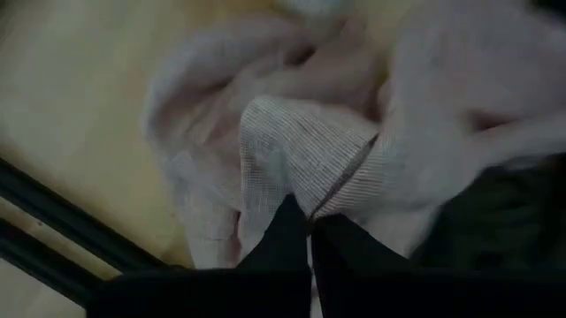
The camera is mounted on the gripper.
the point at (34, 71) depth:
28.2 cm.
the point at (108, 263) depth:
29.0 cm.
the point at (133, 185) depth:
29.4 cm.
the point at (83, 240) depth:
29.0 cm.
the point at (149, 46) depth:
28.1 cm.
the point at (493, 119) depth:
25.1 cm.
